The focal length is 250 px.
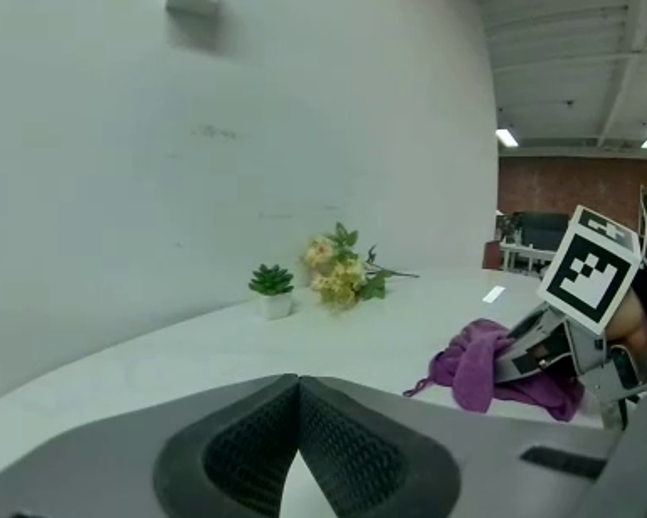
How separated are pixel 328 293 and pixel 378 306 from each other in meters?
0.101

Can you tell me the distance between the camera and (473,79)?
3.811ft

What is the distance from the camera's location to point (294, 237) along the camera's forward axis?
20.70 inches

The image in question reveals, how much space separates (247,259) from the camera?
1.507ft

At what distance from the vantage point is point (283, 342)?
34.3cm

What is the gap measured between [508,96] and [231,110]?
4.284 metres

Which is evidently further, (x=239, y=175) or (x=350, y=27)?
(x=350, y=27)

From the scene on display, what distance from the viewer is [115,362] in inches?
9.71

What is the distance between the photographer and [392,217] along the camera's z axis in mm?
751

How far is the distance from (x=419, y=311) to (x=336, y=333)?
0.583 ft

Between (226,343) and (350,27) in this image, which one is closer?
(226,343)

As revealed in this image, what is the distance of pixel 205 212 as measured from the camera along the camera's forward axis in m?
0.393

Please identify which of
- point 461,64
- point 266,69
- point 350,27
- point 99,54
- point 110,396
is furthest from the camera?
point 461,64

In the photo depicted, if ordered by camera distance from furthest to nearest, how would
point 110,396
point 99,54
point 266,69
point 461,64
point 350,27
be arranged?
point 461,64 > point 350,27 > point 266,69 > point 99,54 > point 110,396

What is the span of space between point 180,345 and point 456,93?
4.577 feet

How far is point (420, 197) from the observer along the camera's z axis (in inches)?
33.72

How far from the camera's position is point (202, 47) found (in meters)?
0.327

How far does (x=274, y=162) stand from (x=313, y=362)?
36.5 cm

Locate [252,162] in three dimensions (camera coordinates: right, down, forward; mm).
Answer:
(-127, -179, 435)

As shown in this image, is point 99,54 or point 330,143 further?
point 330,143

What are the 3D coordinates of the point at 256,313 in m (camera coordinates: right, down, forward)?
(-0.115, 0.096, 0.422)

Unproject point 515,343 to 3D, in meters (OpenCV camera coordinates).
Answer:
(0.199, 0.087, 0.228)

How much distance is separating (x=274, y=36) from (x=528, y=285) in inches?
33.67
